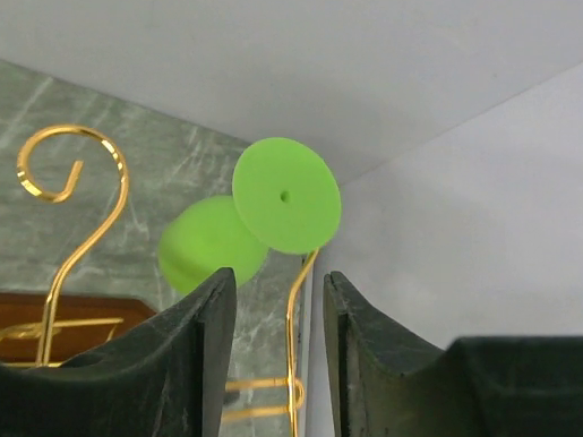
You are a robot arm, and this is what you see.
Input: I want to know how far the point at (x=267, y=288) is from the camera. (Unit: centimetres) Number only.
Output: 54.3
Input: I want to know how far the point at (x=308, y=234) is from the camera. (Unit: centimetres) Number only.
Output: 27.2
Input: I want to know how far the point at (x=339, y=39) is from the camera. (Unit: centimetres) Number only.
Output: 39.2
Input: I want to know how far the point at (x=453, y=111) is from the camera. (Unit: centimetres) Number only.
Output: 44.8
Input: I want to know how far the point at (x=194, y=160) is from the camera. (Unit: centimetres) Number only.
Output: 53.5
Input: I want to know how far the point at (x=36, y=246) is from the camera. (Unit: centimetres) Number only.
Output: 42.4
